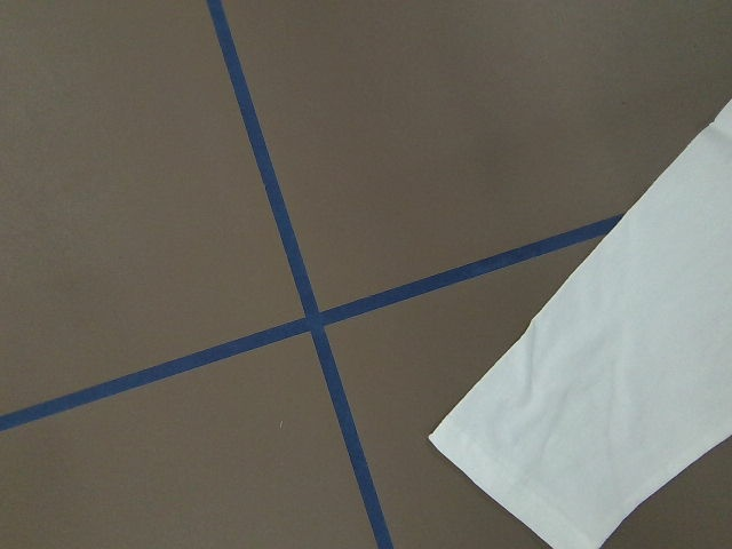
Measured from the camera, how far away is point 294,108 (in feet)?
1.226

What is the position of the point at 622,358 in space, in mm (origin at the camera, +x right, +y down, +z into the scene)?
(171, 54, 356)

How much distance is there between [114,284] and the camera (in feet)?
1.195

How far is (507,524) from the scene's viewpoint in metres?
0.349

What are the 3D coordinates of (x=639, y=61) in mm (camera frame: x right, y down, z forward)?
(194, -154, 376)

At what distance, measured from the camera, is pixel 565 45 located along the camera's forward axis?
0.377m

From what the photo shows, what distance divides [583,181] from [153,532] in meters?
0.374

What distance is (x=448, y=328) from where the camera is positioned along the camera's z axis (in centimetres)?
36.0

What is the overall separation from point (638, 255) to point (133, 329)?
1.141ft

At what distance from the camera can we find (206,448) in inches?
13.95

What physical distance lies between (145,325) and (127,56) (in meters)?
0.192

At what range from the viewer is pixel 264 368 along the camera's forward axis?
1.177 ft

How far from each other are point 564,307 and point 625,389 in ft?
0.219

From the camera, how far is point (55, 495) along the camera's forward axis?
1.156 ft

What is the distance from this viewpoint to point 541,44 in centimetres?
37.7

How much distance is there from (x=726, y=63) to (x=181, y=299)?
16.47 inches

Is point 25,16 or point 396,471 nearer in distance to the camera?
point 396,471

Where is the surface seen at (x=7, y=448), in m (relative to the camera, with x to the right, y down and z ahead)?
(-0.241, 0.115, 0.355)

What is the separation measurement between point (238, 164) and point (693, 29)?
338 millimetres

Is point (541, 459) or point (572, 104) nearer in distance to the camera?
point (541, 459)

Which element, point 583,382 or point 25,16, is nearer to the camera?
point 583,382
